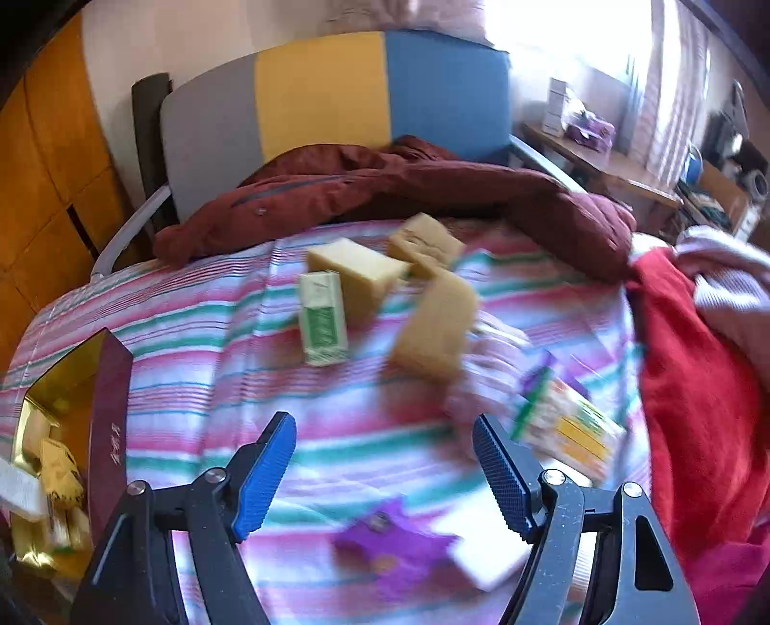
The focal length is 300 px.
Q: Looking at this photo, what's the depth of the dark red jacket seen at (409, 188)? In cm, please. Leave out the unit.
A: 33.9
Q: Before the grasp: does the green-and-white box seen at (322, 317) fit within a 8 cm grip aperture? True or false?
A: true
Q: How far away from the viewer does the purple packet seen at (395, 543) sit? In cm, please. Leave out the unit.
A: 13.4
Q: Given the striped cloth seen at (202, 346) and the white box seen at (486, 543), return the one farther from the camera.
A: striped cloth
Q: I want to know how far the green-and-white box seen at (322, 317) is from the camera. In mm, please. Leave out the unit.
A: 221
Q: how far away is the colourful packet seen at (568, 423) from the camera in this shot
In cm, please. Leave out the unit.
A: 16.9
